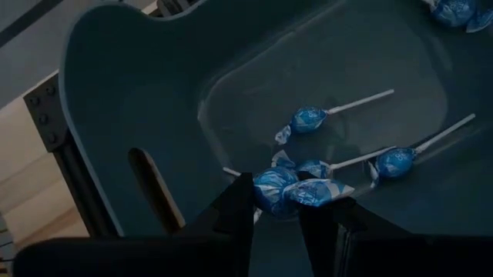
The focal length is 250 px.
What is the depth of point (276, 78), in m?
0.211
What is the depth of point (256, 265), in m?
0.216
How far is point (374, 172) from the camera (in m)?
0.190
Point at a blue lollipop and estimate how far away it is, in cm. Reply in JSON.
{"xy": [310, 115], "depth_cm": 19.3}
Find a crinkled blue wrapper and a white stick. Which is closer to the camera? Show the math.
Crinkled blue wrapper: pixel (278, 177), depth ≈ 9.6 cm
White stick: pixel (457, 125), depth ≈ 18.5 cm
Comparison: 9.6 < 18.5
Closer to the camera: crinkled blue wrapper
